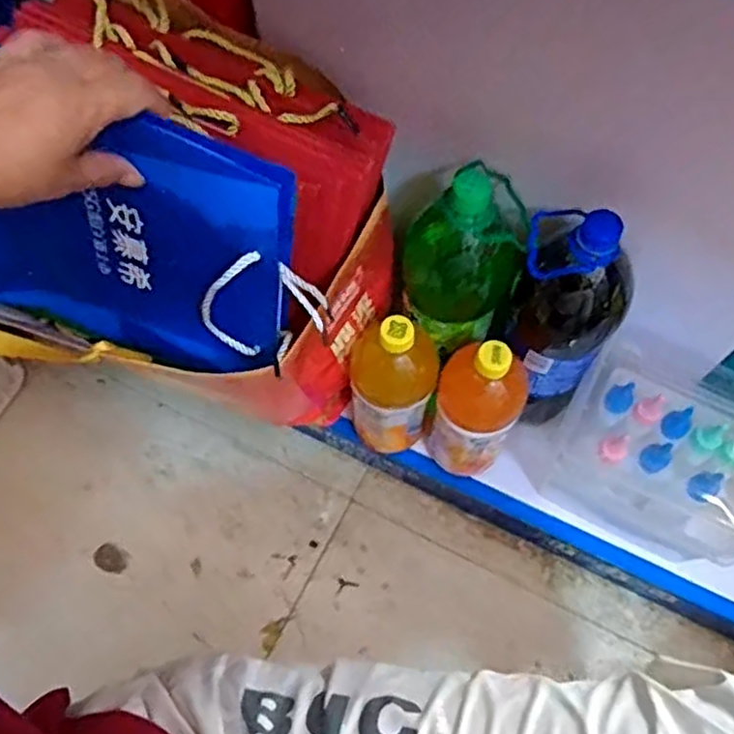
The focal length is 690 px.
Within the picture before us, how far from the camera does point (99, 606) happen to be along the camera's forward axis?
79.3 cm

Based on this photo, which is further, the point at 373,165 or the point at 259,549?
the point at 259,549

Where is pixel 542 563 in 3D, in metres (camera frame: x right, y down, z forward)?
(0.208, 0.233, 0.810)

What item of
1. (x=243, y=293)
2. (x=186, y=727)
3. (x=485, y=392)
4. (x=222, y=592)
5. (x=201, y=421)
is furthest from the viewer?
(x=201, y=421)

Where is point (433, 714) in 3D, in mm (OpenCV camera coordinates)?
(35, 184, 362)

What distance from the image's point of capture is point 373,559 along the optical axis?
2.680ft

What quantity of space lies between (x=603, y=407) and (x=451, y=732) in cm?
42.8

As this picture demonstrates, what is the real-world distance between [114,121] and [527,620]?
676mm

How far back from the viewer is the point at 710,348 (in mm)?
650

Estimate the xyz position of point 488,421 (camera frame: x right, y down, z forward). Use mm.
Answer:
(115, 51, 647)

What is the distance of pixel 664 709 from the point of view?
0.344 metres

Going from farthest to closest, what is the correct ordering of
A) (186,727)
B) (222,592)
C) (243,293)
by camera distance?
(222,592), (243,293), (186,727)

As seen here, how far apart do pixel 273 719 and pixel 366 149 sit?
36.9cm

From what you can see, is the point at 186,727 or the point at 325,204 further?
the point at 325,204

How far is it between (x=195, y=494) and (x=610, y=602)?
1.674ft

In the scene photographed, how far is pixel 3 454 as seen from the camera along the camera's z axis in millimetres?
872

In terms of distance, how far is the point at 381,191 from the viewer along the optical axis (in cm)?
52.2

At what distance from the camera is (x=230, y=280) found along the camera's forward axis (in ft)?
1.532

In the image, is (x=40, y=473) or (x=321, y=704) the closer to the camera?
(x=321, y=704)

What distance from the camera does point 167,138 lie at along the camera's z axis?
0.413 metres

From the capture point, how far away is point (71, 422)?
2.913 ft

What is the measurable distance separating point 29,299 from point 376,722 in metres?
0.453

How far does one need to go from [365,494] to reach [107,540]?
309mm
